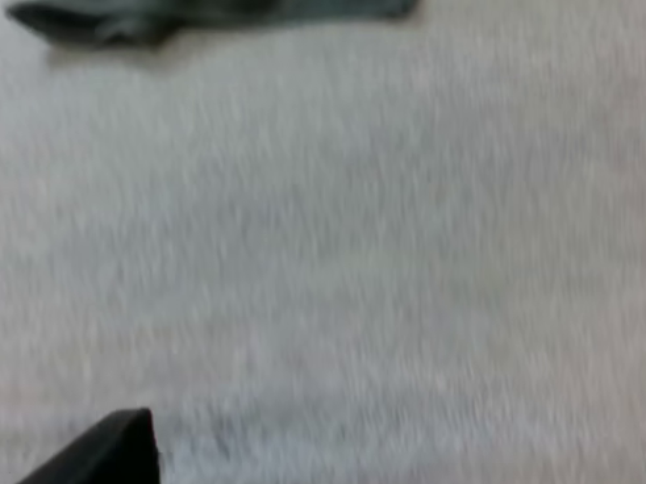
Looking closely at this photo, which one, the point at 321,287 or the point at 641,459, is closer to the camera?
the point at 641,459

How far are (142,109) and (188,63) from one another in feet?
0.114

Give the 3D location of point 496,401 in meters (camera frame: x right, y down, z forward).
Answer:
(0.056, 0.051, 0.254)

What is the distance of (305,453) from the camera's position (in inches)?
10.29

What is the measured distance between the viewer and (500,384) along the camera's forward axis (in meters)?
0.258

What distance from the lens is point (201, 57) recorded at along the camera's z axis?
41.9cm

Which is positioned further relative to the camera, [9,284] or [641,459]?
[9,284]

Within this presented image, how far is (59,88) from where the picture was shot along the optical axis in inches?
17.27

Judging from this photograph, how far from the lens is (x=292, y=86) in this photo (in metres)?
0.385

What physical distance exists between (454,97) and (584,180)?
7.4 cm

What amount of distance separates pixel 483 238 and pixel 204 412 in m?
0.120

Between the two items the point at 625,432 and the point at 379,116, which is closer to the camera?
the point at 625,432

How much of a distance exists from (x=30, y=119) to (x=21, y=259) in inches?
3.91

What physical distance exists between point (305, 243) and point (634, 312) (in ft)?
0.418

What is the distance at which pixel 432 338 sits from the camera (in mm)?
276

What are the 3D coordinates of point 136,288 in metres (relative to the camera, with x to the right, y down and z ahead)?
(-0.077, 0.019, 0.335)

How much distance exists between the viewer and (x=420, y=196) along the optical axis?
319mm

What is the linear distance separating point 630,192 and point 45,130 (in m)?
0.288

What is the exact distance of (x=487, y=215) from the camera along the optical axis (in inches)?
11.95

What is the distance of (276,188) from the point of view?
0.346 metres

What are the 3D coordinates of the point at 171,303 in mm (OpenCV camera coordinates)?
(-61, 25, 324)
